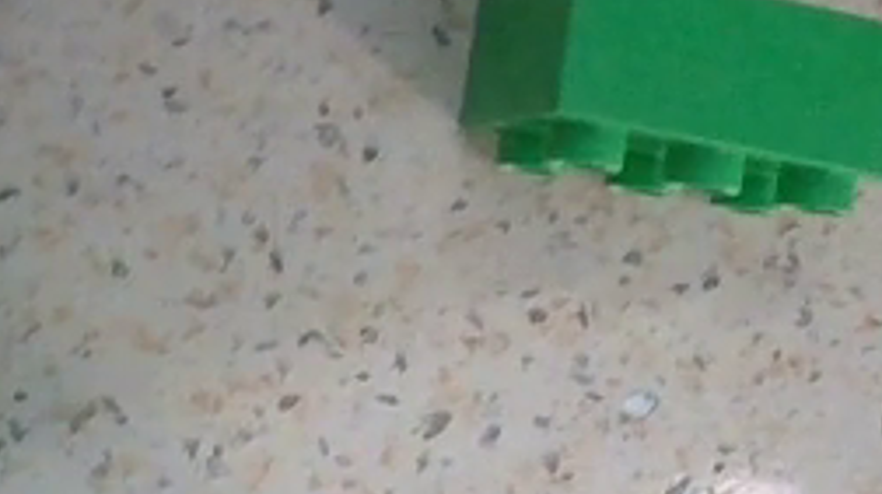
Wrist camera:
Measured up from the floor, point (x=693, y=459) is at 0 centimeters.
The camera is 18 centimeters above the floor.
